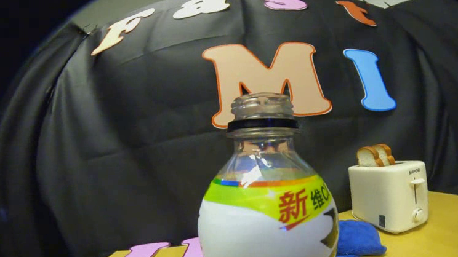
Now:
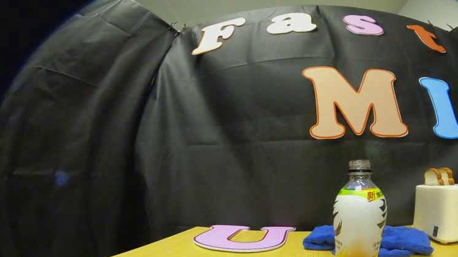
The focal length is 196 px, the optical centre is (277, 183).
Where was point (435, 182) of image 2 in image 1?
[372, 163]
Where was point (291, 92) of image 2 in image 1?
[190, 78]
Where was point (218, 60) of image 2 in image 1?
[114, 56]
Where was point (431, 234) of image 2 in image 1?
[378, 224]
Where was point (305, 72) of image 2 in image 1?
[205, 53]
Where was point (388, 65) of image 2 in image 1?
[307, 38]
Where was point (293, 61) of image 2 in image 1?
[194, 43]
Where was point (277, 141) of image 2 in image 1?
[177, 138]
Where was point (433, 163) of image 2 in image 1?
[364, 140]
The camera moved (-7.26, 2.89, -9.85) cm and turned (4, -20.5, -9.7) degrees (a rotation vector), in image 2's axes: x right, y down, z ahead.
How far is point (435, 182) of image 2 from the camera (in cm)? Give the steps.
Match in image 1: (372, 163)
Lens distortion: too large to triangulate
Estimated depth: about 45.0 cm
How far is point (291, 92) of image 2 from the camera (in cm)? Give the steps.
Match in image 1: (190, 78)
Lens distortion: too large to triangulate
Estimated depth: about 67.4 cm
